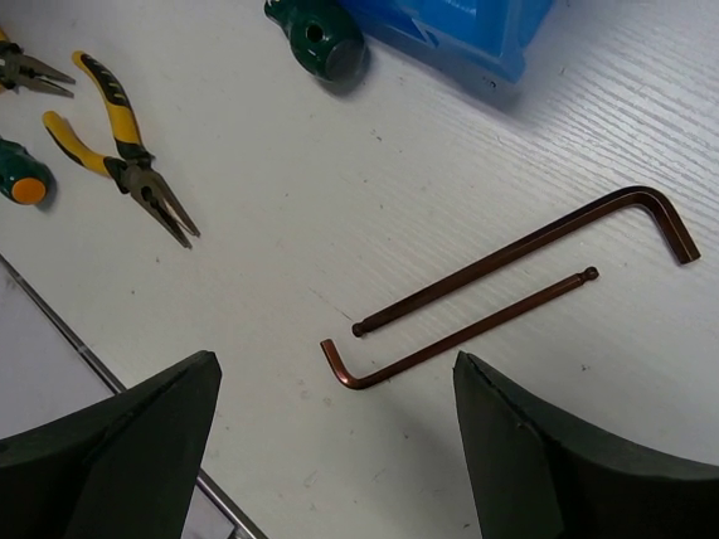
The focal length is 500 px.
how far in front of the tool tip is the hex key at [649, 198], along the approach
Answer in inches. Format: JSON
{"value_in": 3.3}

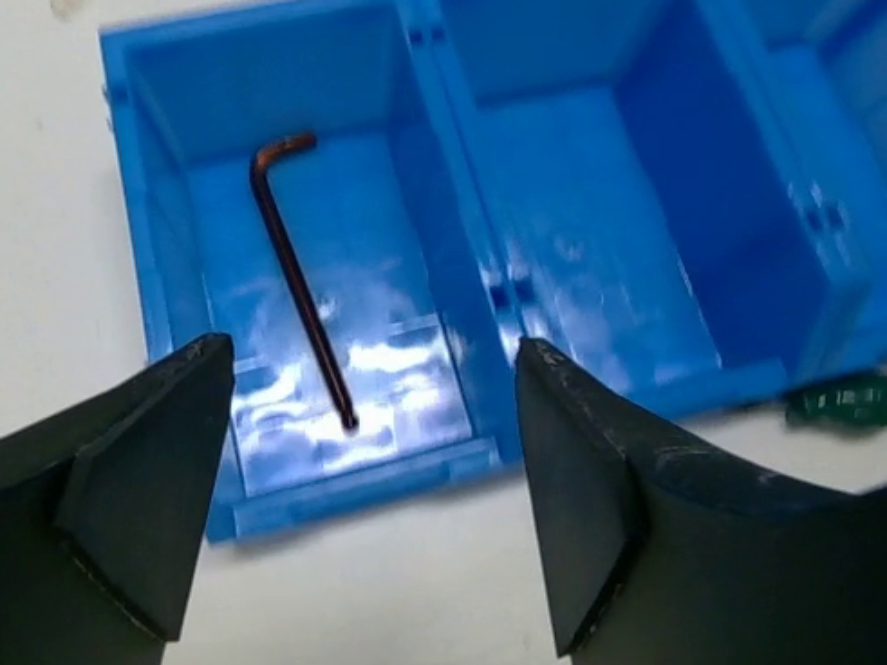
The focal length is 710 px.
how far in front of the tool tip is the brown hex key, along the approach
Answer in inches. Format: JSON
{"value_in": 9.9}

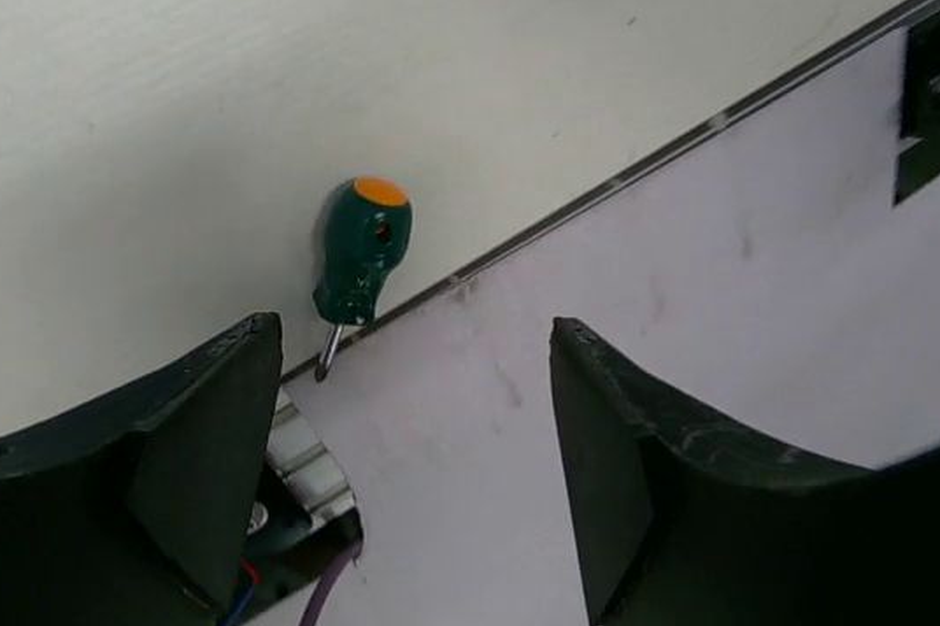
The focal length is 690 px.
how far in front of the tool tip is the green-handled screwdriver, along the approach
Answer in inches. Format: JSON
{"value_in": 3.7}

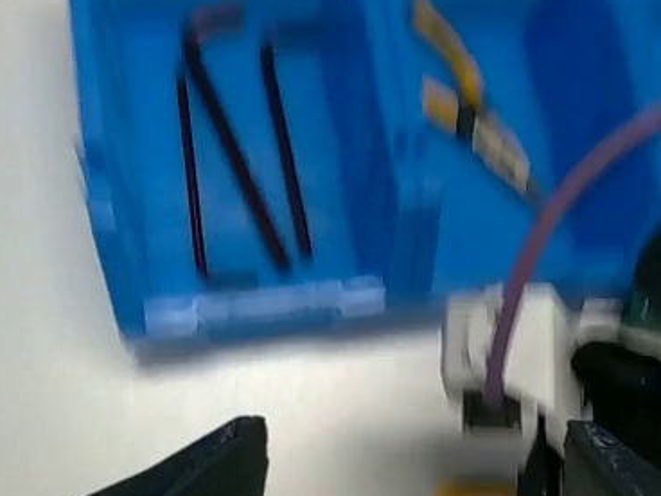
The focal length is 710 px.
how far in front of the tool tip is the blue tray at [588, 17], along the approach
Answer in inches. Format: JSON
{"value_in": 14.1}

